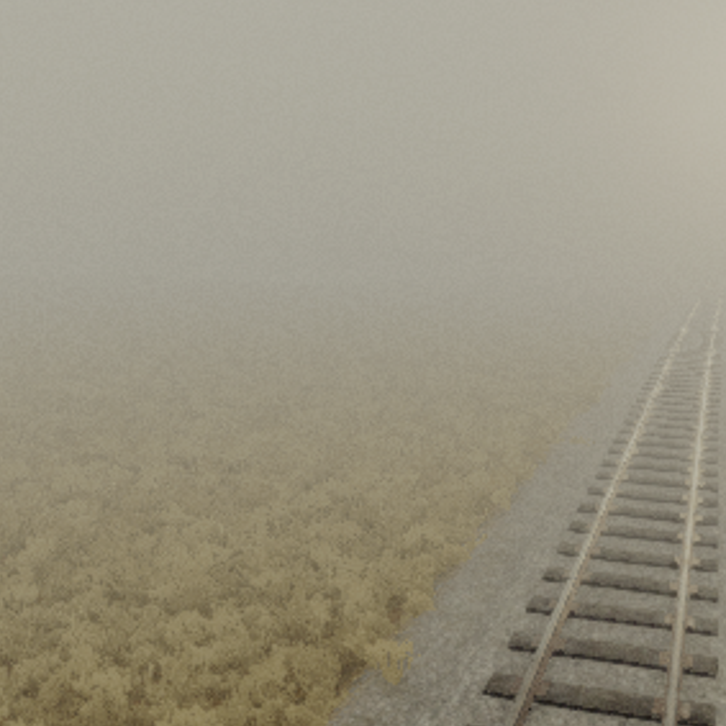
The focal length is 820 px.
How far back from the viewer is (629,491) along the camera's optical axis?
15164 millimetres

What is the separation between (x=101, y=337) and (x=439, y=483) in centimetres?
2387

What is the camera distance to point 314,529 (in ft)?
48.2

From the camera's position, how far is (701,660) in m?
8.67

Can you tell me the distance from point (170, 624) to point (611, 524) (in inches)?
285

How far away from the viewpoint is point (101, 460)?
62.3 ft

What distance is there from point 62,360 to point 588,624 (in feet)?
84.7

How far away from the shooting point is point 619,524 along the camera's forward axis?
1350 centimetres

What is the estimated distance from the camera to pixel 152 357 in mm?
33695

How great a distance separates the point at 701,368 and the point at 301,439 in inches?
676

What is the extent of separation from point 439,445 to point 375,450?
192cm

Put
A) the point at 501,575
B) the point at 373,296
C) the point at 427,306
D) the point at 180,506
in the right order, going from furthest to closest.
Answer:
the point at 373,296 > the point at 427,306 > the point at 180,506 > the point at 501,575

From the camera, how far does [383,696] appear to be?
8.76 m

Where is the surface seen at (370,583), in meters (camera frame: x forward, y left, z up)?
(11.63, -0.11, -3.17)

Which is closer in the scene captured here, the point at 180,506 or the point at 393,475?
the point at 180,506

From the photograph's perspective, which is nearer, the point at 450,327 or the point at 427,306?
the point at 450,327

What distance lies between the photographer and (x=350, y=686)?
9459mm

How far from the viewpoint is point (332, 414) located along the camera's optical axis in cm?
2396

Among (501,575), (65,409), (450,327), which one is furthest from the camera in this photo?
(450,327)

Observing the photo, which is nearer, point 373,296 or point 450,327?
point 450,327

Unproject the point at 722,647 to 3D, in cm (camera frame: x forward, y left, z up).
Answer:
(904, -437, -345)

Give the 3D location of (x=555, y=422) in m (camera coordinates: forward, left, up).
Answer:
(22.31, -5.32, -1.62)

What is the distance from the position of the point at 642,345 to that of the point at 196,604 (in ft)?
101
